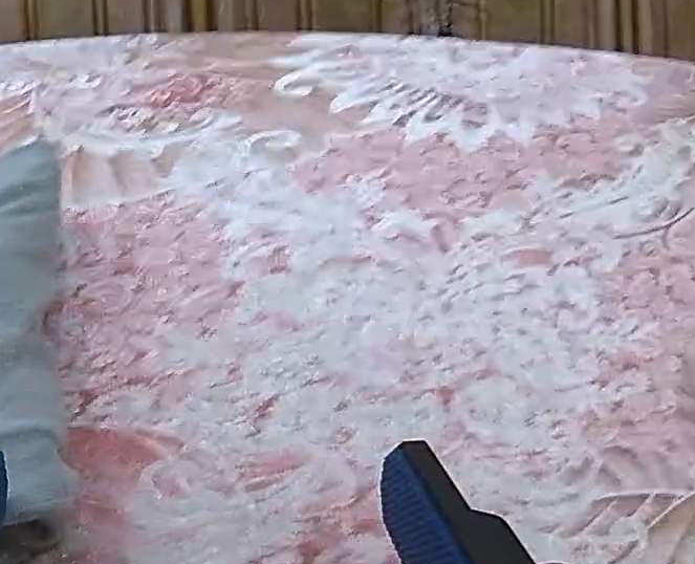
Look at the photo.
Measured from the camera, the spot at pixel (433, 555) is 0.10 m away.
Measured from the camera, the spot at pixel (291, 167) is 0.24 m away.
Measured from the camera, the spot at pixel (55, 491) is 0.13 m away.
Measured from the camera, the spot at pixel (610, 552) is 0.14 m away.
Measured from the camera, the spot at pixel (290, 455) is 0.16 m away.
Measured from the camera, the spot at pixel (38, 152) is 0.20 m away.
Taking depth into account, the spot at pixel (291, 167) and the spot at pixel (344, 104) are 0.05 m apart.
The spot at pixel (344, 104) is at a depth of 0.28 m.
